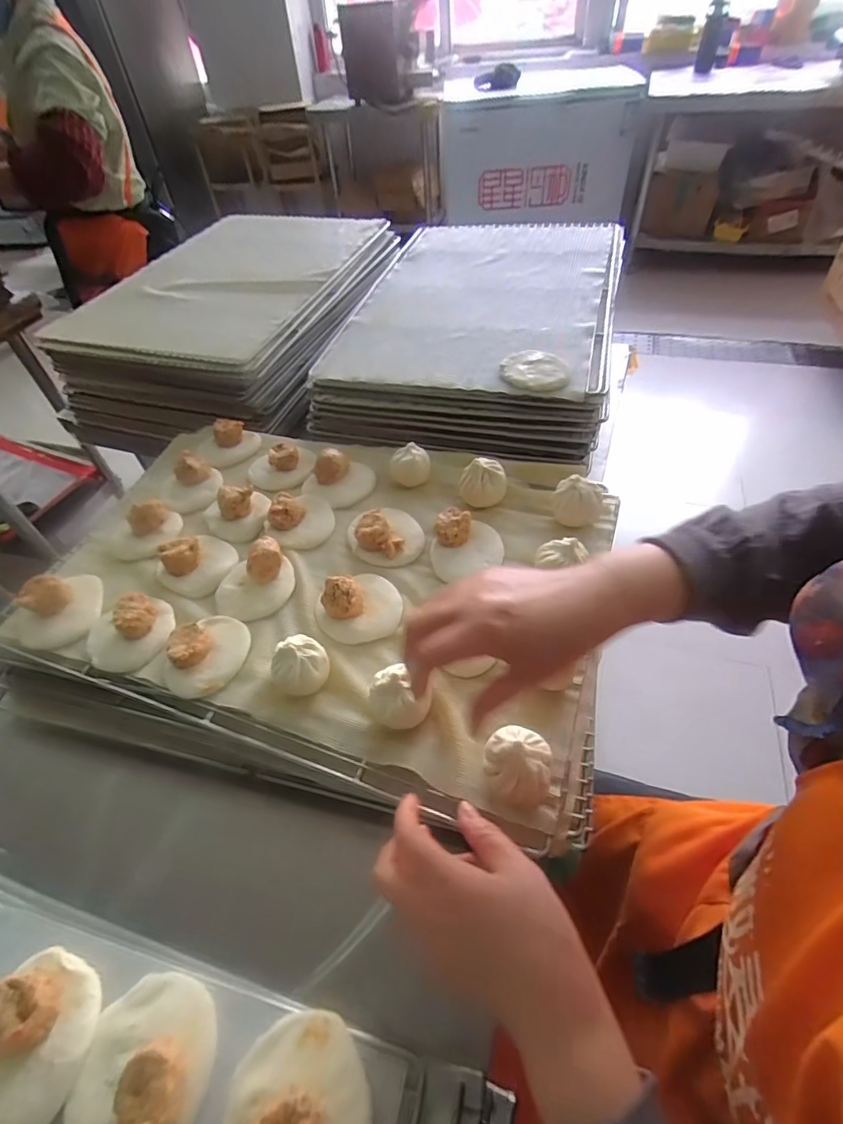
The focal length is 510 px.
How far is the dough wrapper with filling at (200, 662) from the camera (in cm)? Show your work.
Edges: (163, 656), (247, 656)
True size ~ 7.9 cm
Size in the image = 247 - 163 = 84 px
Distance = focal length * true size / size in the image = 510 * 7.9 / 84 = 48.0 cm
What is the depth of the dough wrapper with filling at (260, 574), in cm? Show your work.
Edges: (277, 542), (220, 614)
True size ~ 9.5 cm
Size in the image = sqrt((277 - 220)**2 + (614 - 542)**2) = 92 px
Distance = focal length * true size / size in the image = 510 * 9.5 / 92 = 52.7 cm
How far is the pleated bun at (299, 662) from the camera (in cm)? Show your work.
Edges: (299, 634), (299, 698)
True size ~ 5.6 cm
Size in the image = 698 - 634 = 64 px
Distance = focal length * true size / size in the image = 510 * 5.6 / 64 = 44.6 cm
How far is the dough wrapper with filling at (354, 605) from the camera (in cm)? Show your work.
Edges: (315, 609), (404, 609)
True size ~ 8.6 cm
Size in the image = 404 - 315 = 89 px
Distance = focal length * true size / size in the image = 510 * 8.6 / 89 = 49.3 cm
